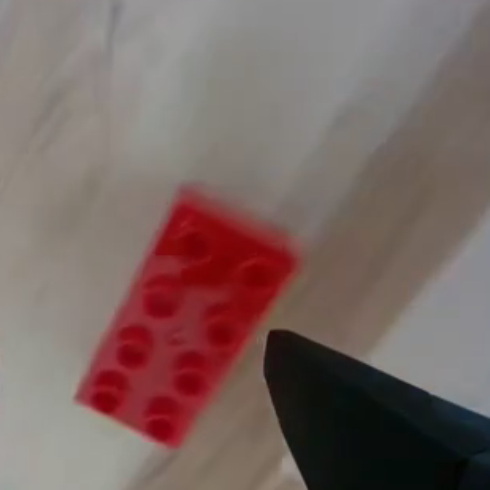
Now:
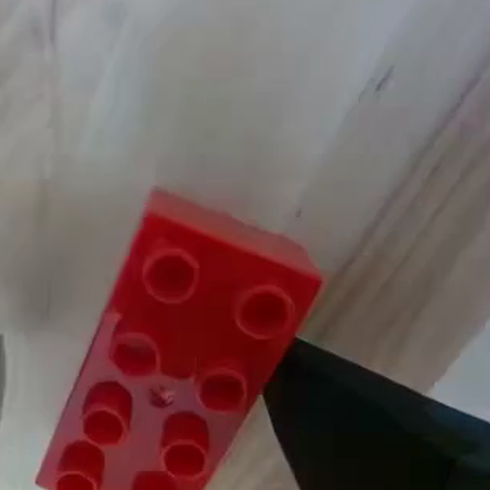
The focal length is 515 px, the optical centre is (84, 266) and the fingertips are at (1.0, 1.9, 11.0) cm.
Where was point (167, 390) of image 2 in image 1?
[180, 333]
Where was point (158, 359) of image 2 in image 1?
[176, 310]
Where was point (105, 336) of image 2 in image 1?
[138, 288]
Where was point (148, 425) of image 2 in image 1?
[163, 358]
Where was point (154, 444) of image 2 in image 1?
[167, 372]
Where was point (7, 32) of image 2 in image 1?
[73, 58]
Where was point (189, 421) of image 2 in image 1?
[195, 355]
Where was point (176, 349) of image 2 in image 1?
[190, 302]
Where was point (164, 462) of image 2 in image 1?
[173, 385]
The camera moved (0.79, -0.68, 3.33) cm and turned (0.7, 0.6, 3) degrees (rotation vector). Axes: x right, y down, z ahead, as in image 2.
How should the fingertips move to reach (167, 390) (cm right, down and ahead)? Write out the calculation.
Same point in image 1: (180, 333)
Lens distortion: small
With the camera's turn undone = (180, 333) rotated by (-0.7, -0.6, -3) degrees = (178, 334)
Shift in y = 334 − 390 = -56 px
Pixels from centre = 334 − 266 = 68 px
Depth = (focal length × move down − pixels from centre × move ahead) ÷ shift = (515 × (-0.68) − 68 × 3.33) ÷ (-56) = (-350.2 − 226.44) ÷ (-56) = -576.64 ÷ (-56) = 10.3 cm
Right of the camera = (x − centre x) × depth ÷ focal length = (167 − 84) × 10.3 ÷ 515 = 1.7 cm
Down from the camera = (y − centre y) × depth ÷ focal length = (390 − 266) × 10.3 ÷ 515 = 2.5 cm
Offset = (right, down, depth) − fingertips = (1.7, 2.5, 10.3) − (1.0, 1.9, 11.0) = (0.7, 0.6, -0.7) cm
If I closed now, would that point be between the fingertips? yes
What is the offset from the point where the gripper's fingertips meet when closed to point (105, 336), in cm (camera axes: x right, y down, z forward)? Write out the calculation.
Same point in image 1: (138, 288)
Lens distortion: small
With the camera's turn undone = (138, 288) rotated by (-0.7, -0.6, -3) degrees = (134, 292)
Shift in y = 292 − 336 = -44 px
Pixels from centre = 292 − 266 = 26 px
Depth = (focal length × move down − pixels from centre × move ahead) ÷ shift = (515 × (-0.68) − 26 × 3.33) ÷ (-44) = (-350.2 − 86.58) ÷ (-44) = -436.78 ÷ (-44) = 9.9 cm
Right of the camera = (x − centre x) × depth ÷ focal length = (105 − 84) × 9.9 ÷ 515 = 0.4 cm
Down from the camera = (y − centre y) × depth ÷ focal length = (336 − 266) × 9.9 ÷ 515 = 1.3 cm
Offset = (right, down, depth) − fingertips = (0.4, 1.3, 9.9) − (1.0, 1.9, 11.0) = (-0.6, -0.6, -1.1) cm
If I closed now, would that point be between the fingertips? yes
